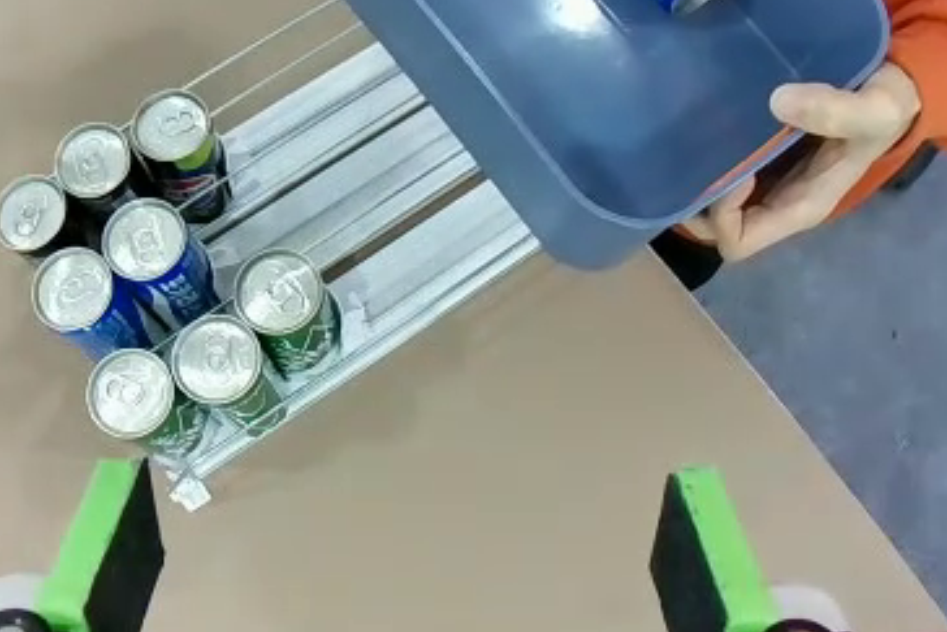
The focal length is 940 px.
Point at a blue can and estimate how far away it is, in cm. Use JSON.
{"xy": [152, 248], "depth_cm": 54.2}
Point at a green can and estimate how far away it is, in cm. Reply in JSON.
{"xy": [136, 399], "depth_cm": 51.1}
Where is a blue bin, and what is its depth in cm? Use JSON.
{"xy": [604, 110], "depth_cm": 49.4}
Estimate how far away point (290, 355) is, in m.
0.573
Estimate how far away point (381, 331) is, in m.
0.662
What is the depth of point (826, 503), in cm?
61.3
